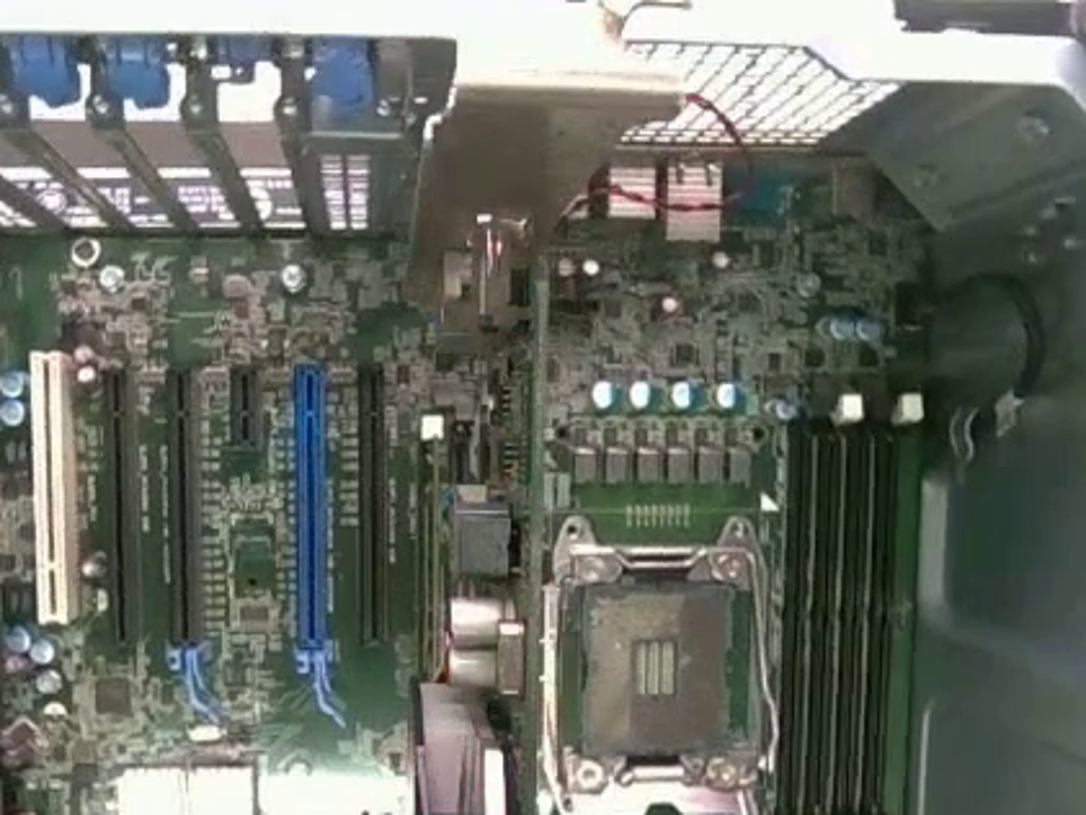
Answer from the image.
gripper aperture needed for the square CPU socket?
My estimate is 5.1 cm.

